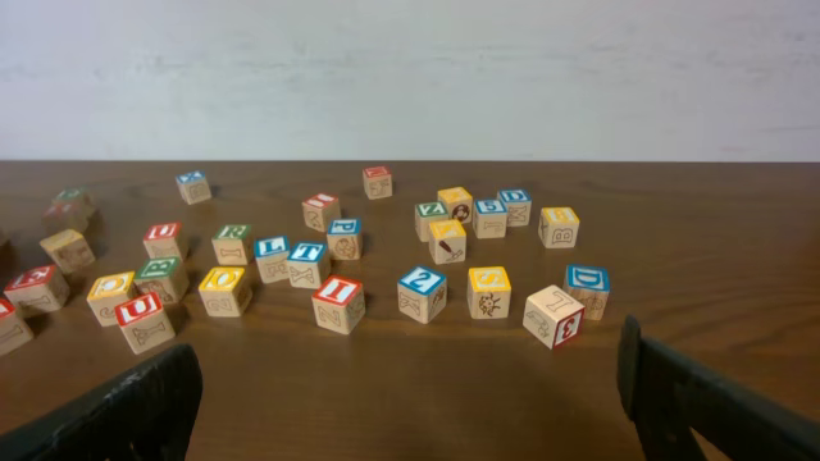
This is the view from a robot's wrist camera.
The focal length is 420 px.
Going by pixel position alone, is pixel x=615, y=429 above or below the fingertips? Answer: below
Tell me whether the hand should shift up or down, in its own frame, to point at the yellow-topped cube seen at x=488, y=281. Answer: down
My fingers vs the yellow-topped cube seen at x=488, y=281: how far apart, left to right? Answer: 64 mm to the right
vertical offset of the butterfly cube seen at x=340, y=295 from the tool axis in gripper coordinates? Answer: 109 mm down
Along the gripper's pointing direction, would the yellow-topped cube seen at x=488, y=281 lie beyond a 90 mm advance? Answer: yes
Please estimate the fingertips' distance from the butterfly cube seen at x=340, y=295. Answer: 233 mm
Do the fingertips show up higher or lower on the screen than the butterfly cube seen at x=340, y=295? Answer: lower
